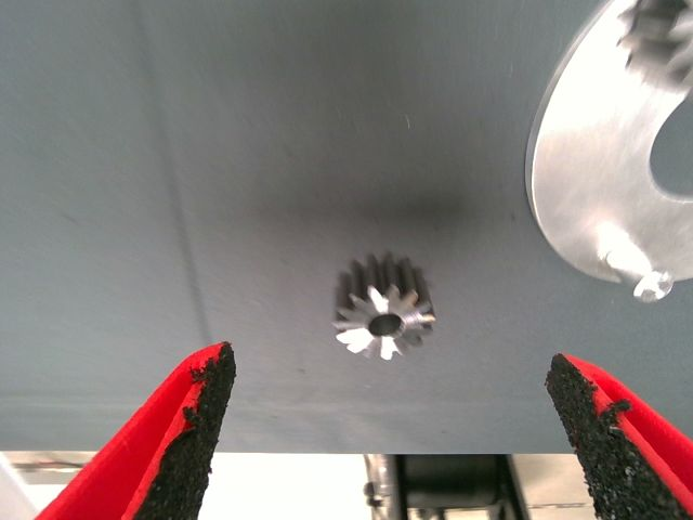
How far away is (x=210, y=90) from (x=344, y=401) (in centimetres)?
17.7

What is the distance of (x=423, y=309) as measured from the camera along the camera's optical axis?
6.68 inches

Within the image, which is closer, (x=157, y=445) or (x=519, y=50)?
(x=157, y=445)

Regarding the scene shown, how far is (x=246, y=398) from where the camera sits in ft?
0.78

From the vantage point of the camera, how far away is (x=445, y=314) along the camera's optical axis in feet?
0.67

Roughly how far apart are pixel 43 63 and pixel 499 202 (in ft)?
0.55

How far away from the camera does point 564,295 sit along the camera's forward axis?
0.20 meters

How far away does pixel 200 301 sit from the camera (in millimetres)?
195

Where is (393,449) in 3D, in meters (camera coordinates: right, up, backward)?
(0.026, -0.121, -0.274)

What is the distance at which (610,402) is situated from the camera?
0.248ft

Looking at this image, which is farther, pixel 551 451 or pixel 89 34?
pixel 551 451

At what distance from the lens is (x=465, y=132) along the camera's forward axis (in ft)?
0.49

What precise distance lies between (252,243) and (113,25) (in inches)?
3.41

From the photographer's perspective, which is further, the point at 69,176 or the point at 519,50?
the point at 69,176

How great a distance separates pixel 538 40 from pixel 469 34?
0.90 inches

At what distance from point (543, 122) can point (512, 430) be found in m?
0.20

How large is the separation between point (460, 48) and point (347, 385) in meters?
0.17

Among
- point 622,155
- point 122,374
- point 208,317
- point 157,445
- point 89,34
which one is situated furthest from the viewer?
point 122,374

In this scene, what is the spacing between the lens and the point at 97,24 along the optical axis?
0.13 metres

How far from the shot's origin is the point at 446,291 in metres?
0.20

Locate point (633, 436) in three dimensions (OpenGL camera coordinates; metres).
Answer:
(0.046, -0.028, -0.068)

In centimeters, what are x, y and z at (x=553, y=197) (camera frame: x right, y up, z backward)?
(7.7, 2.6, -16.1)

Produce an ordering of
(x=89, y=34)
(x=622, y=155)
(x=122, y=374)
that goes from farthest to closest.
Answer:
1. (x=122, y=374)
2. (x=622, y=155)
3. (x=89, y=34)
